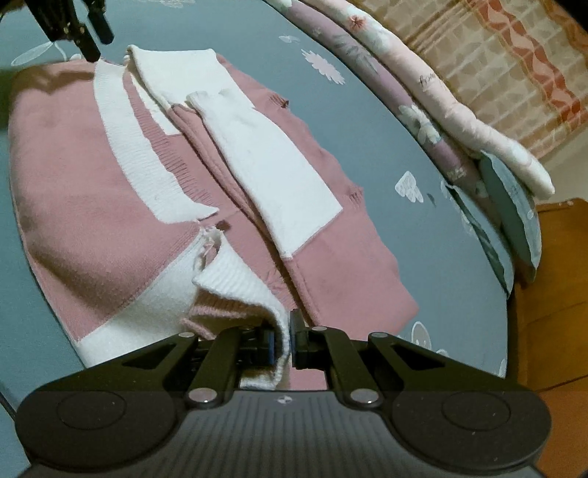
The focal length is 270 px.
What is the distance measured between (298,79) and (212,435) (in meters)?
0.566

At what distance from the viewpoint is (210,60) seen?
0.324 metres

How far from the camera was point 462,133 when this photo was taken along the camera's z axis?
2.155 ft

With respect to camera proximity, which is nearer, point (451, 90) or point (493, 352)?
point (493, 352)

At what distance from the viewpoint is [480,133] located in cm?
61.4

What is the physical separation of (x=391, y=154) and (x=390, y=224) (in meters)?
0.238

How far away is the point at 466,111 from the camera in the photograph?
0.639 meters

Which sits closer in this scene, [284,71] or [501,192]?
[284,71]

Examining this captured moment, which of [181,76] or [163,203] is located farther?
[181,76]

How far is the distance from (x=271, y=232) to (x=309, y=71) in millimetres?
484

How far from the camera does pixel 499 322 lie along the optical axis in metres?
0.554

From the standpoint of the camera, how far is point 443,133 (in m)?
0.714

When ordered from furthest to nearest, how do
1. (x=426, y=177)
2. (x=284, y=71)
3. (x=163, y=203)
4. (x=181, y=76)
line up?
(x=426, y=177)
(x=284, y=71)
(x=181, y=76)
(x=163, y=203)

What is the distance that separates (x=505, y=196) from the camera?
2.042 feet

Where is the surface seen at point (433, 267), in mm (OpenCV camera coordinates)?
(255, 25, 425)

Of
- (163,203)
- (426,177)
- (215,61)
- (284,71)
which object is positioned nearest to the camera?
(163,203)

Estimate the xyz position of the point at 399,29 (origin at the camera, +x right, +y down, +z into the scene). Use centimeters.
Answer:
(91.1, -179.1, 151.0)

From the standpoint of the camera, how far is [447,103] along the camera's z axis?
649 millimetres

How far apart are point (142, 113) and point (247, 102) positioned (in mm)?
139

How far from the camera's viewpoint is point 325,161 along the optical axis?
1.169 feet

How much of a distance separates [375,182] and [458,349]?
0.319 m

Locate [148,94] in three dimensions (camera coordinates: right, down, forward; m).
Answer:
(-0.156, -0.179, 0.245)

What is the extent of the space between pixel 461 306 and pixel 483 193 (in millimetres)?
497
